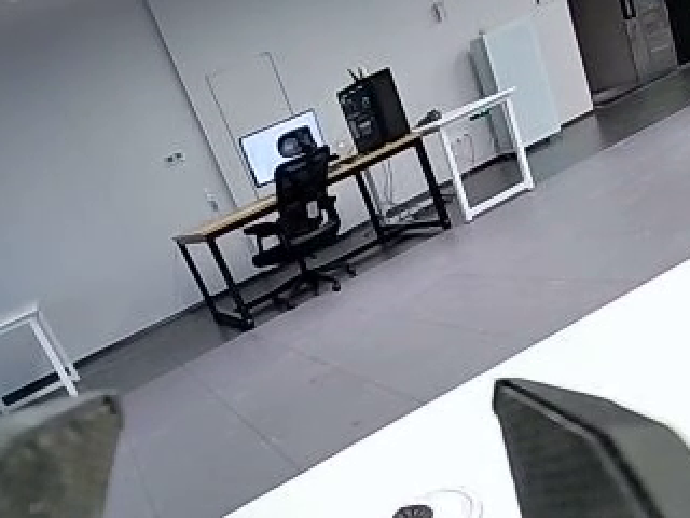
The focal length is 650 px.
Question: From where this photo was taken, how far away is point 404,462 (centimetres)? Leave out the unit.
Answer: 43

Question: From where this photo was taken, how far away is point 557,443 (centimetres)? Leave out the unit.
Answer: 8

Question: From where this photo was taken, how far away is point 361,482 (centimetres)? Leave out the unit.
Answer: 42

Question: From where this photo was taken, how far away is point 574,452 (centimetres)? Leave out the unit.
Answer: 7

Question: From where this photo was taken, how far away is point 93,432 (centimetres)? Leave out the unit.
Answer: 8

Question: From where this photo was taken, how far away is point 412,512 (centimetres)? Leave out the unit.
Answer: 38

